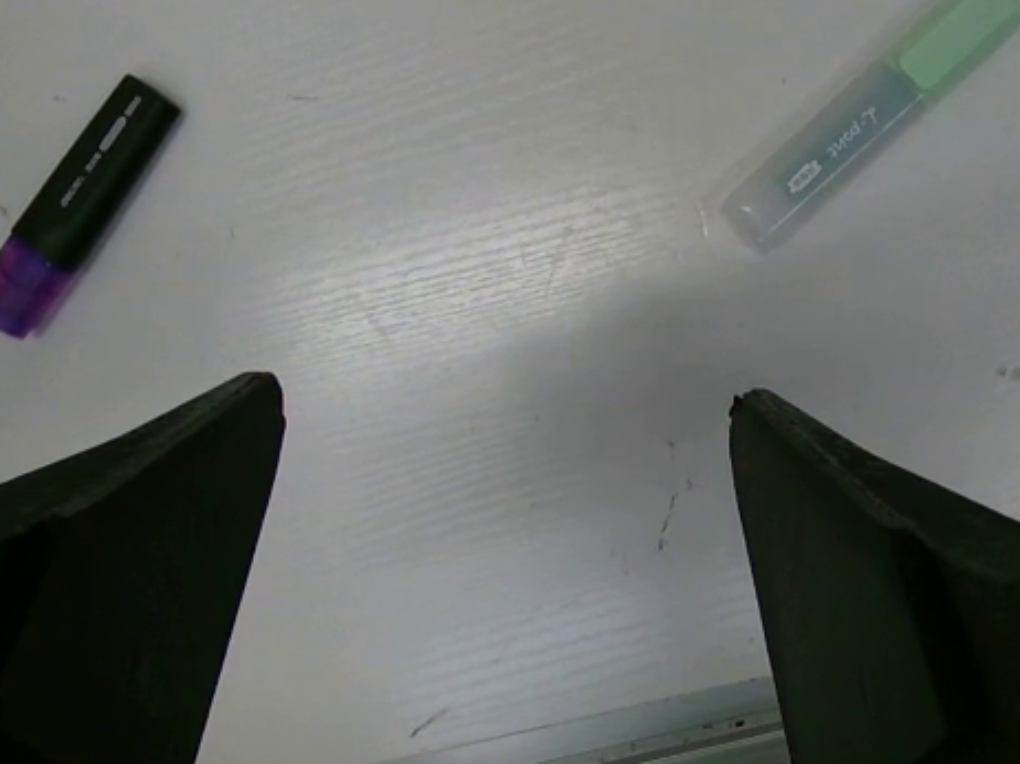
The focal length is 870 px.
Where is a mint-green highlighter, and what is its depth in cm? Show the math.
Location: (948, 42)
Opposite edges: (848, 84), (891, 131)
Size in the image = sqrt((891 - 848)^2 + (131 - 84)^2) = 64 px
True size: about 2.2 cm
Distance = focal length * true size / size in the image = 870 * 2.2 / 64 = 29.9 cm
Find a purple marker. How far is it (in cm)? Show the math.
Location: (62, 225)
Opposite edges: (43, 188), (106, 228)
Size in the image = sqrt((106 - 43)^2 + (228 - 188)^2) = 75 px
True size: about 2.6 cm
Distance = focal length * true size / size in the image = 870 * 2.6 / 75 = 30.2 cm
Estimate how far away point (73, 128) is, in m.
0.325
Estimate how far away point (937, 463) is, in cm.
29.6
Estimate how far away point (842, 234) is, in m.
0.298
